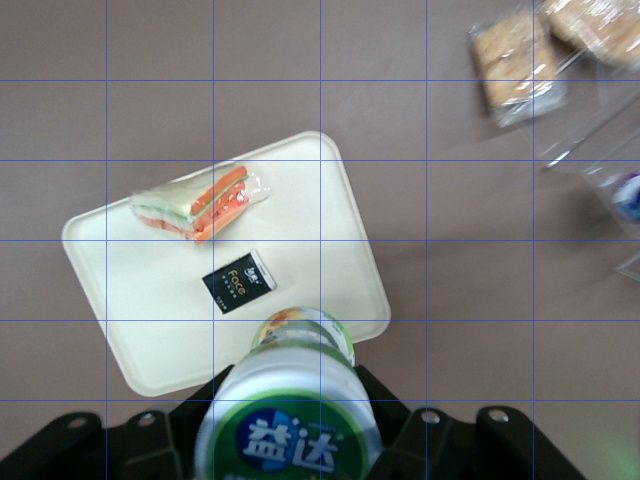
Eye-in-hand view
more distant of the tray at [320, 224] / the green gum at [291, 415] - The tray.
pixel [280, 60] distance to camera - 17.5 inches.
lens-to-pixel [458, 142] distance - 17.4 inches.
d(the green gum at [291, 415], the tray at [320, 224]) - 14.9 inches.
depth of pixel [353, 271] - 19.0 inches.
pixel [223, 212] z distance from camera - 17.0 inches.
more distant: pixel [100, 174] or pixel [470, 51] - Pixel [100, 174].
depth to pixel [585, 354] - 18.8 inches.
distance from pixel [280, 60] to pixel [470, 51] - 8.4 inches.
